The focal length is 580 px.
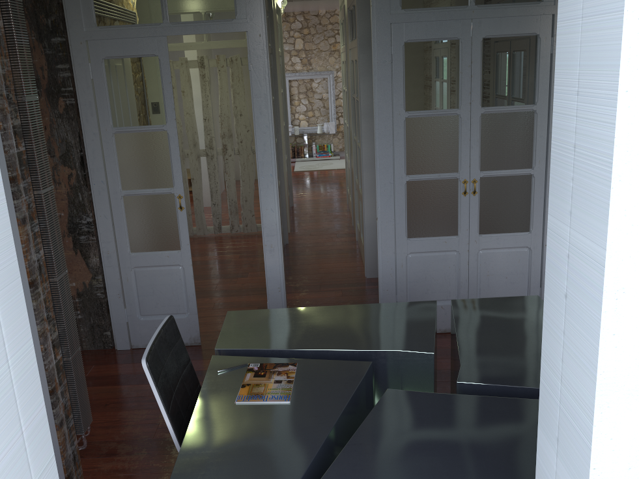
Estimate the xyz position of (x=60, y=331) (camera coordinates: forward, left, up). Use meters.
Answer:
(2.65, 1.18, -0.42)

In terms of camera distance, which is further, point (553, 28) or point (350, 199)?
point (350, 199)

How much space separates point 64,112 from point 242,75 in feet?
9.76

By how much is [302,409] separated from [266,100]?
2169mm

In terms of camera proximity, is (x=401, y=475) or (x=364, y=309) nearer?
(x=401, y=475)

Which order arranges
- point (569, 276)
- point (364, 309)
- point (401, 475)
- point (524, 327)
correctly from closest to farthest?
point (569, 276) → point (401, 475) → point (524, 327) → point (364, 309)

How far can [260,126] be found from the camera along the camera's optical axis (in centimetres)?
379

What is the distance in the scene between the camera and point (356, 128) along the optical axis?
5621 mm

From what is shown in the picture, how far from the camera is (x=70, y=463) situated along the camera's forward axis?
107 inches

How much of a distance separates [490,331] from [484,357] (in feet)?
0.87

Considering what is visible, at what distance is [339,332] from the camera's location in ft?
9.45

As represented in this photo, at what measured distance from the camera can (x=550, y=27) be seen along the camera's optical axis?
364 centimetres

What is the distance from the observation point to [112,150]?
384cm

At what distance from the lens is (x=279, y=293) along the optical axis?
414 cm

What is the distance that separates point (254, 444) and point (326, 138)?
1051 centimetres

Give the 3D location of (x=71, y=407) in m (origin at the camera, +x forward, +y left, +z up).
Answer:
(2.77, 1.18, -0.80)

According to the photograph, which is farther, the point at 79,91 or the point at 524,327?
the point at 79,91

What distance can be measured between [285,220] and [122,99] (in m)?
2.95

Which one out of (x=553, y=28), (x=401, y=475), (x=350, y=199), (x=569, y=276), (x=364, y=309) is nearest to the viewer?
(x=569, y=276)

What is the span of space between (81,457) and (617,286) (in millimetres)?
2933

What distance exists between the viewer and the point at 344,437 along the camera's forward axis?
2292 mm

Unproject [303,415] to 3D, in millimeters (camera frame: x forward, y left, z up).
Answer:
(2235, 62, -670)

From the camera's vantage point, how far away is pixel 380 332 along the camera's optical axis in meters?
2.87
